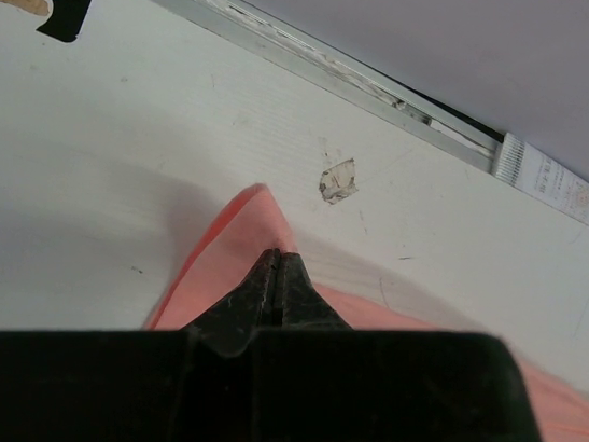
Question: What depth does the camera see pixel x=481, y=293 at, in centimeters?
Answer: Looks like 30.9 cm.

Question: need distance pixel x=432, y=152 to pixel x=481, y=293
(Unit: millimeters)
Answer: Roughly 111 mm in a straight line.

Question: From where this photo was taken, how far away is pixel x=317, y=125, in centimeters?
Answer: 24.9 cm.

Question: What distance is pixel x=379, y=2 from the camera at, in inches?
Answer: Approximately 8.9 in.

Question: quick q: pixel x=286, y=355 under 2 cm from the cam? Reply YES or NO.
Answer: NO.

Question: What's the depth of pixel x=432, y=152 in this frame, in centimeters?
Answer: Approximately 29.0 cm.

